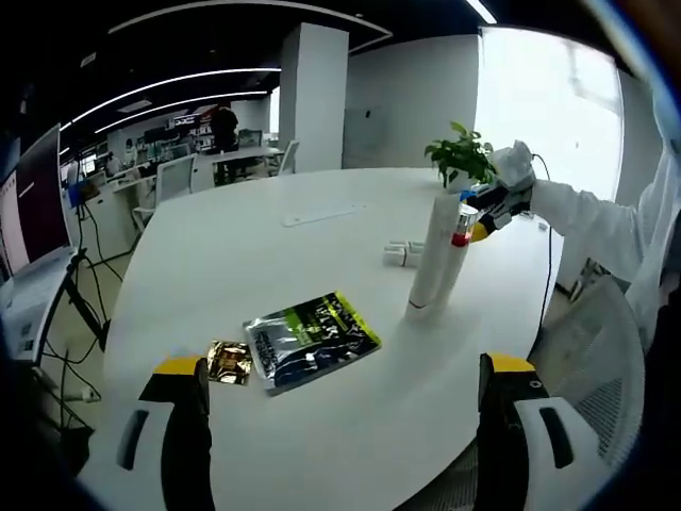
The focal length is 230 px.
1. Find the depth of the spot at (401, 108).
2.626 meters
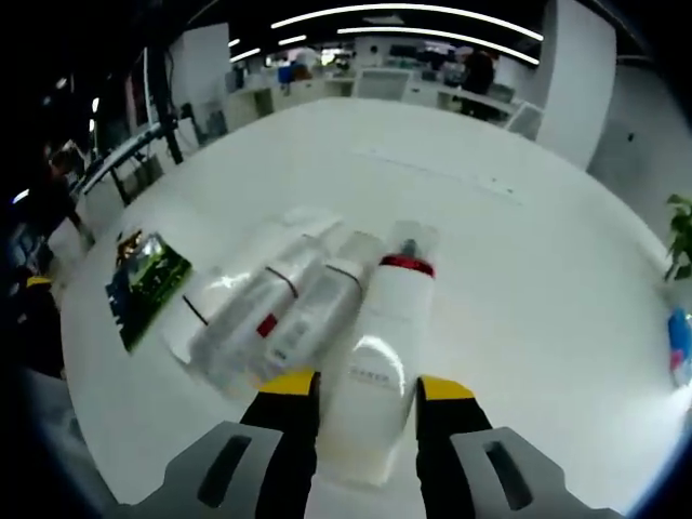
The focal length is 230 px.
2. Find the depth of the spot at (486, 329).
0.151 meters
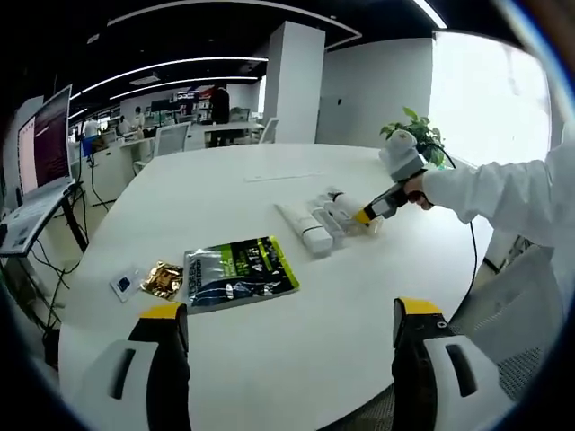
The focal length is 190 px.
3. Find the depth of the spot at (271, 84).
2.655 meters
